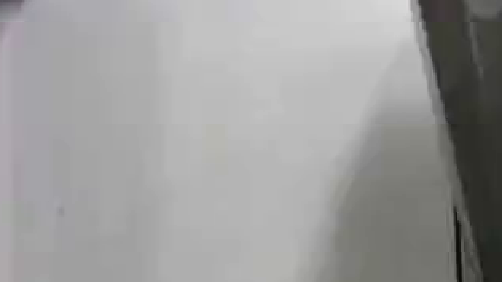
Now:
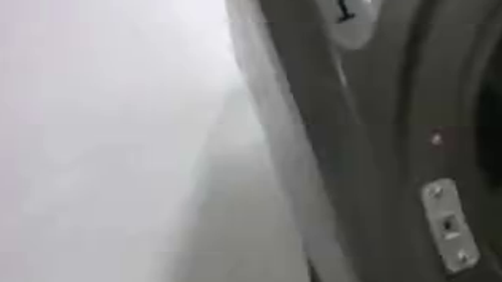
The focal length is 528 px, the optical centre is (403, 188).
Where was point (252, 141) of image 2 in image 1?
[417, 89]
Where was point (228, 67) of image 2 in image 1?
[402, 21]
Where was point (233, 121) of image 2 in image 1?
[402, 70]
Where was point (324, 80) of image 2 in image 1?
[458, 44]
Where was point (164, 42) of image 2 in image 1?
out of view
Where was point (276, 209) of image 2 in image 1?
[431, 153]
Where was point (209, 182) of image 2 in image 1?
[376, 123]
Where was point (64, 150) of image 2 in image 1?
[268, 86]
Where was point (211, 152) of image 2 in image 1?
[380, 96]
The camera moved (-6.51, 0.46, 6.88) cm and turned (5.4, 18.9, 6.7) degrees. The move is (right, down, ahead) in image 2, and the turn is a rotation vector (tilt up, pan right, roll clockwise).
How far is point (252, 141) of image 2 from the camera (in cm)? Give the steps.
In image 1: (417, 89)
Lens distortion: small
Without the rotation = (417, 89) rotated by (-5.4, -18.9, -6.7) degrees = (230, 146)
Shift in x = 230 - 252 = -22 px
Pixels from centre = 230 - 403 = -173 px
Depth = (focal length · move right - pixels from centre · move ahead) / shift = (528 · (-6.51) - (-173) · 6.88) / (-22) = (-3437.28 - (-1190.24)) / (-22) = -2247.04 / (-22) = 102.1 cm
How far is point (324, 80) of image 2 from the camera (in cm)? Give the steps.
In image 1: (458, 44)
Lens distortion: small
Without the rotation = (458, 44) rotated by (-5.4, -18.9, -6.7) degrees = (268, 99)
Shift in x = 268 - 324 = -56 px
Pixels from centre = 268 - 403 = -135 px
Depth = (focal length · move right - pixels from centre · move ahead) / shift = (528 · (-6.51) - (-135) · 6.88) / (-56) = (-3437.28 - (-928.8)) / (-56) = -2508.48 / (-56) = 44.8 cm
